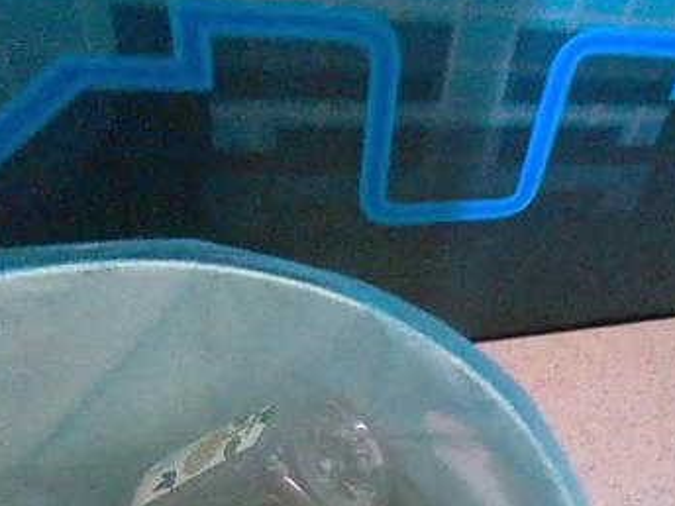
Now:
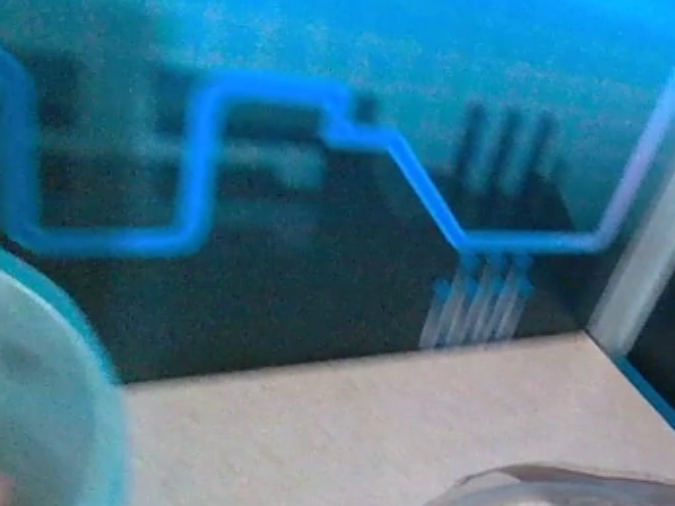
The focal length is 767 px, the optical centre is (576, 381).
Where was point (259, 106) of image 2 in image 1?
[616, 63]
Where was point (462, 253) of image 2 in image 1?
out of view
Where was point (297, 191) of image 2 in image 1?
[635, 150]
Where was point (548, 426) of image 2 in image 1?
out of view
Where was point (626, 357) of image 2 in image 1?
out of view
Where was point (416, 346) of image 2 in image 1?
out of view
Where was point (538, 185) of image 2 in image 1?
out of view
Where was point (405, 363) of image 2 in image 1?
out of view
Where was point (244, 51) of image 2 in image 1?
[612, 3]
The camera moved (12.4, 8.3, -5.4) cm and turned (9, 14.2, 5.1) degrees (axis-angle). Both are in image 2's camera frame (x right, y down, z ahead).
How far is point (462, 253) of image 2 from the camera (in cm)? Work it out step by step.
In image 1: out of view, so can't triangulate
Estimated depth ≈ 80.8 cm
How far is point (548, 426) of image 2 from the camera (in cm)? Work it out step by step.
In image 1: out of view, so can't triangulate
Estimated depth ≈ 86.2 cm
